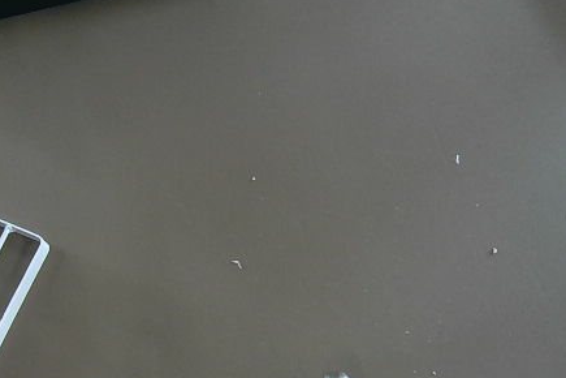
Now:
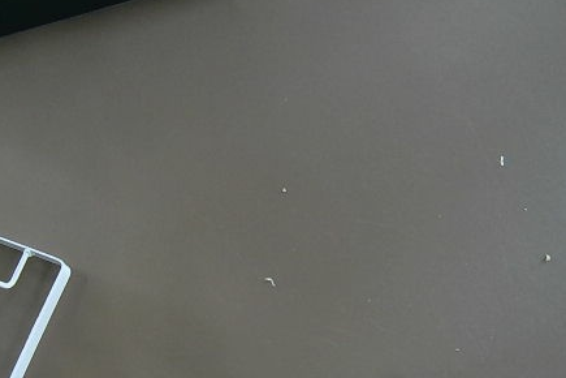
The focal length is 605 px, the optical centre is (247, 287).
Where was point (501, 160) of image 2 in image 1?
[457, 159]
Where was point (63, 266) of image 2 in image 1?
[42, 242]
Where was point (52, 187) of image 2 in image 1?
[34, 167]
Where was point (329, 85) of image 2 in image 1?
[301, 81]
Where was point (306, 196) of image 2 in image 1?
[274, 185]
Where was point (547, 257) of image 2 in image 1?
[494, 250]
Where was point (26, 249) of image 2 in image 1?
[8, 225]
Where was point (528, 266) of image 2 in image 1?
[477, 258]
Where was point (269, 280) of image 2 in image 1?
[237, 263]
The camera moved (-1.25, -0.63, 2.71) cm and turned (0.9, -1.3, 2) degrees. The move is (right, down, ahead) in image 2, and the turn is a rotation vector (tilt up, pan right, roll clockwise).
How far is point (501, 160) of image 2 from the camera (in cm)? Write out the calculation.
Same point in image 1: (457, 159)
Lens distortion: small
With the camera's turn undone = (457, 159) rotated by (-0.9, 1.3, -2) degrees = (467, 160)
Parallax in x = 467 - 501 = -34 px
Pixels from centre = 467 - 247 = 220 px
Depth = (focal length · move right - pixels from centre · move ahead) / parallax = (605 · (-1.25) - 220 · 2.71) / (-34) = (-756.25 - 596.2) / (-34) = -1352.45 / (-34) = 39.8 cm
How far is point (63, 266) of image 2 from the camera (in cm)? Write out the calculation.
Same point in image 1: (42, 242)
Lens distortion: small
With the camera's turn undone = (42, 242) rotated by (-0.9, 1.3, -2) degrees = (56, 259)
Parallax in x = 56 - 63 = -7 px, too small to triangulate
Estimated depth ≈ 38.3 cm
